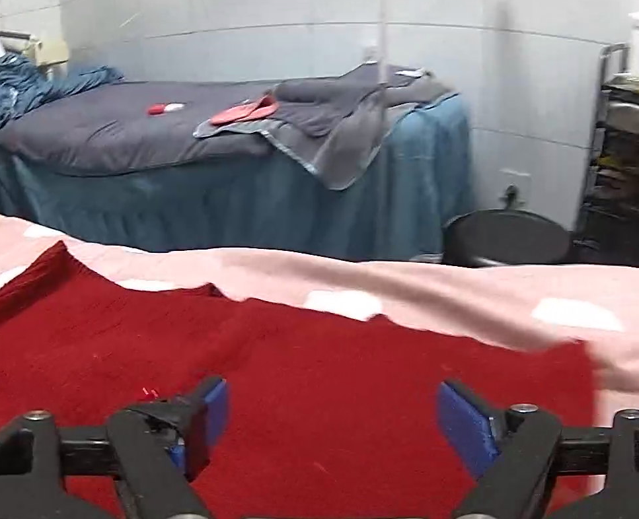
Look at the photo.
What depth does the camera see the surface at (331, 422) at? Tell me briefly.
10.3 inches from the camera.
Estimate the distance that separates the surface at (441, 318) and the surface at (331, 422). Answer in a sentence.
I get 6.0 inches.
What's the camera depth reading for the surface at (263, 265)? Tell me briefly.
19.9 inches from the camera.
Camera-to-surface at (408, 205) range? Tell me briefly.
About 39.5 inches from the camera.
For this image, determine the depth of the surface at (12, 94). Tell me briefly.
About 62.9 inches from the camera.
Determine whether the surface at (182, 142) or the surface at (441, 318) is closer to the camera. Answer in a sentence.
The surface at (441, 318) sits closer.
From where this photo was taken, how far away is the surface at (100, 440)? Tell me briefly.
Roughly 3.3 inches from the viewpoint.
